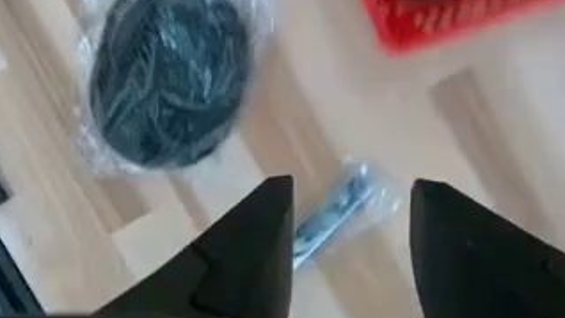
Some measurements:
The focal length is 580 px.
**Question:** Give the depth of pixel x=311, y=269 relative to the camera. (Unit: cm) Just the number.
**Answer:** 29.6

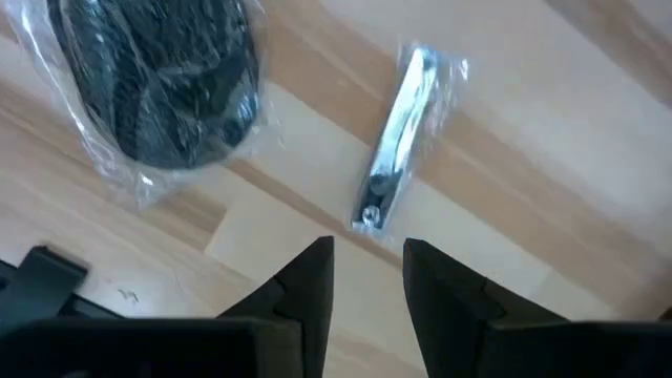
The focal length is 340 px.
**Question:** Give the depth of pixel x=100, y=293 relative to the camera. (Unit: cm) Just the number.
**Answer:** 16.9

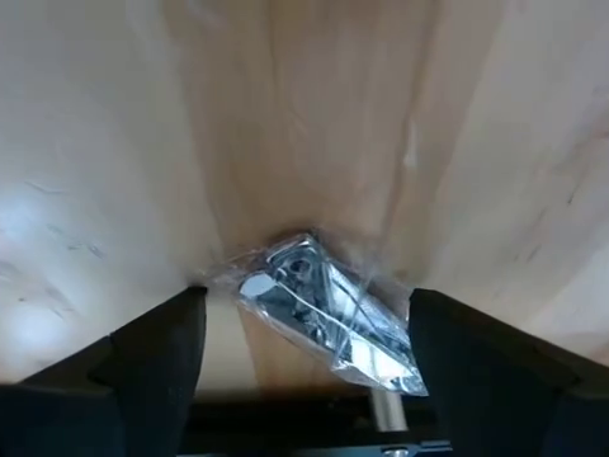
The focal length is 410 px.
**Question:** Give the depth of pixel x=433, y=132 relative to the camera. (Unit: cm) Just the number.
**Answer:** 6.8

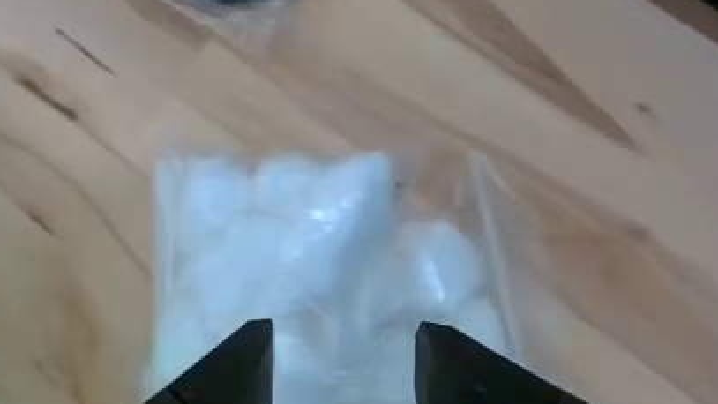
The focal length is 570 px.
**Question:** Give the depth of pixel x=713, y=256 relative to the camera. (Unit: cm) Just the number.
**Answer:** 17.7

